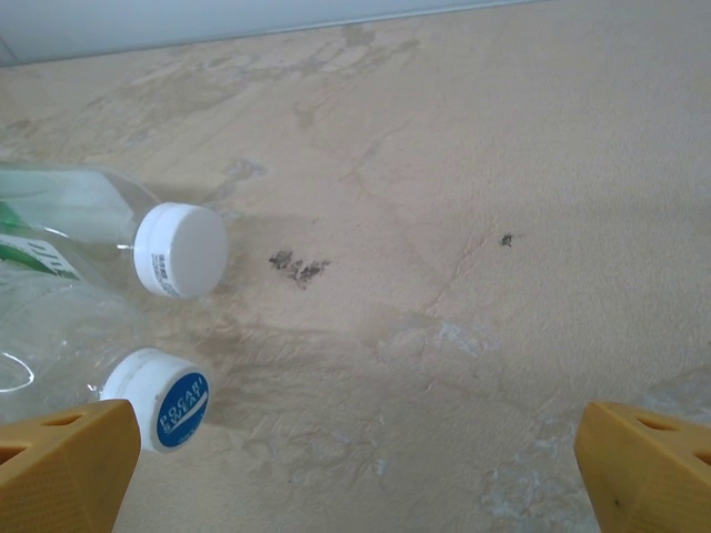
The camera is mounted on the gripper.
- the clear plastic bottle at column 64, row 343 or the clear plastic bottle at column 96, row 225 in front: the clear plastic bottle at column 64, row 343
